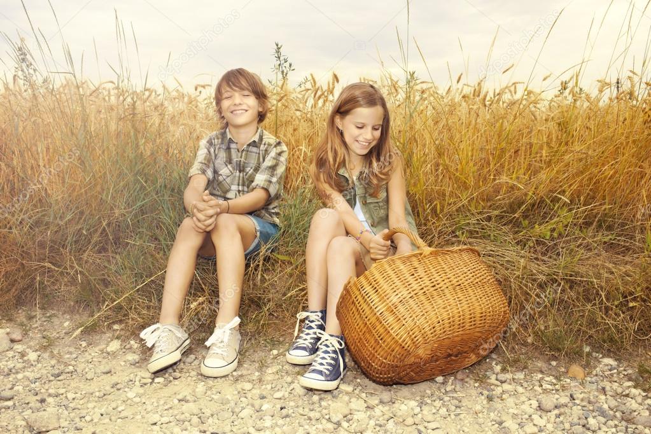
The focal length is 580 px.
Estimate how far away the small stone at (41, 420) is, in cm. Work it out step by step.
Endpoints: (27, 422), (59, 422)
Physical size ≈ 12.1 cm
Size in pixels = 59 - 27 = 32 px
Distance = focal length * physical size / size in pixels = 580 * 12.1 / 32 = 219.3 cm
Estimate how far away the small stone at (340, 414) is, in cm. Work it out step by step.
Endpoints: (339, 402), (339, 422)
Physical size ≈ 7.8 cm
Size in pixels = 422 - 402 = 20 px
Distance = focal length * physical size / size in pixels = 580 * 7.8 / 20 = 226.2 cm
